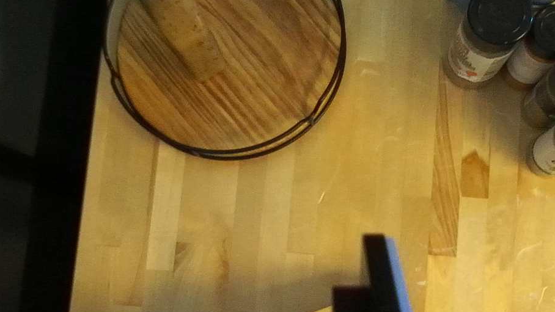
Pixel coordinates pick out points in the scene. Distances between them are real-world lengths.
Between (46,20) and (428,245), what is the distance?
24.13 inches

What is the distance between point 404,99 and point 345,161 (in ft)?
0.289

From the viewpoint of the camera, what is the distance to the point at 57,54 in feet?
3.043

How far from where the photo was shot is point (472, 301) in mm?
614

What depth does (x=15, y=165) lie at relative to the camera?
2.716 feet

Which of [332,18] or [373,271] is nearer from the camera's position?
[373,271]

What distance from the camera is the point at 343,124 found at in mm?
663

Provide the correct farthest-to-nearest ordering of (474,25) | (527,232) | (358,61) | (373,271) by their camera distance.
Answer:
(358,61), (527,232), (474,25), (373,271)

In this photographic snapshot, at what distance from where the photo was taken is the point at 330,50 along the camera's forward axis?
653mm

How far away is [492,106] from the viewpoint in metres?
0.652

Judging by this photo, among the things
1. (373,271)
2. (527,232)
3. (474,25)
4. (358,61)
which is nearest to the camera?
(373,271)

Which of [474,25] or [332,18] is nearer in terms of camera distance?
[474,25]

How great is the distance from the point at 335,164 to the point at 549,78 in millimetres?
217

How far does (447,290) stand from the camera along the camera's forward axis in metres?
0.619

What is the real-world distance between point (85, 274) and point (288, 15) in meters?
0.335

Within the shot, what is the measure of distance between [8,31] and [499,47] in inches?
23.53

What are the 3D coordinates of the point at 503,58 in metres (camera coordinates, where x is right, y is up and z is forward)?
(0.201, 0.086, 0.571)

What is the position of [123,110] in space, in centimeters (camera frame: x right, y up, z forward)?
(-16.1, 4.6, 68.7)

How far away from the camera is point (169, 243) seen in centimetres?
65.5

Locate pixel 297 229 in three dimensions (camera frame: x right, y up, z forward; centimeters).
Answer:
(2.1, -7.5, 64.6)

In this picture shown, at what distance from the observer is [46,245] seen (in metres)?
0.883

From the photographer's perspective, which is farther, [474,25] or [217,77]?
[217,77]

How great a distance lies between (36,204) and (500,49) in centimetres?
63.1
